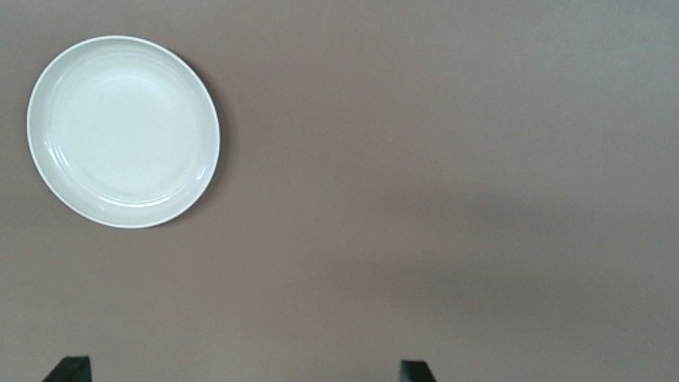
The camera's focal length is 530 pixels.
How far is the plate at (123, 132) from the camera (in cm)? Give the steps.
True size ~ 19.9 cm
Edges: (27, 131), (219, 131)
Apparent size = 219 - 27 = 192 px
Distance from the camera = focal length * true size / apparent size = 530 * 19.9 / 192 = 54.9 cm
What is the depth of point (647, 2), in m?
0.509
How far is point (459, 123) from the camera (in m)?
0.545
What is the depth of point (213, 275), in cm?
59.8
